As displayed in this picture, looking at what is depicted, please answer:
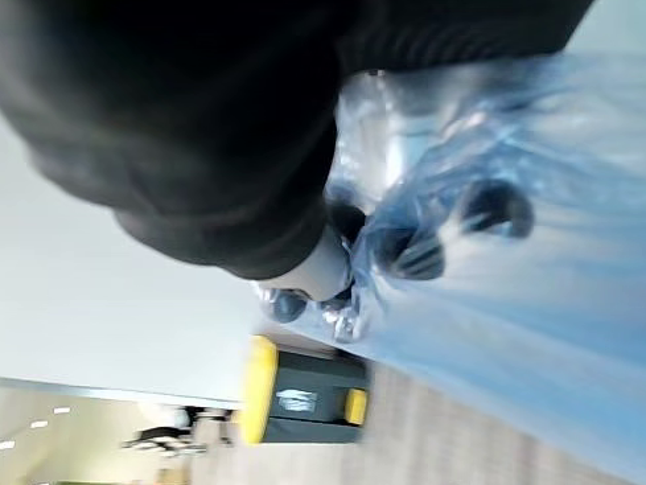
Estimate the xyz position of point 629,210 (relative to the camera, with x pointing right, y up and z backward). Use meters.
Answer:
(0.079, 0.008, -0.110)

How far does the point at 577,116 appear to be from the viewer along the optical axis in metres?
0.112

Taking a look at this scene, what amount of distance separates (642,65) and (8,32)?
0.442 ft

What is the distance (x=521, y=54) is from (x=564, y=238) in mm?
47

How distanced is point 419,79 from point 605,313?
0.076m

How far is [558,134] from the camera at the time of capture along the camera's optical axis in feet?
0.365

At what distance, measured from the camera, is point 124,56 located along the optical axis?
0.042 m

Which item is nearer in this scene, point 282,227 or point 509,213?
point 282,227

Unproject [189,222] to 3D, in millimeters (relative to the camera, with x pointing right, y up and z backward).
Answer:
(-18, 3, -57)

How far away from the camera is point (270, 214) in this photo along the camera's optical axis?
0.064 metres

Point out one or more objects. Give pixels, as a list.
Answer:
- bunched blue bag (581, 295)

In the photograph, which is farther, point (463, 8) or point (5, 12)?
point (463, 8)

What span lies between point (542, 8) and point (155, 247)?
93 millimetres

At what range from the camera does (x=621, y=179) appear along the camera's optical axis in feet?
0.361

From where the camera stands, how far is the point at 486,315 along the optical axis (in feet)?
0.362

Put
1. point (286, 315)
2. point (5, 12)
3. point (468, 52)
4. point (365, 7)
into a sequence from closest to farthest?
point (5, 12) → point (365, 7) → point (468, 52) → point (286, 315)

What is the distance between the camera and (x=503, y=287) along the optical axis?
11.0 centimetres

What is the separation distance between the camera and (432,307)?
4.46 inches
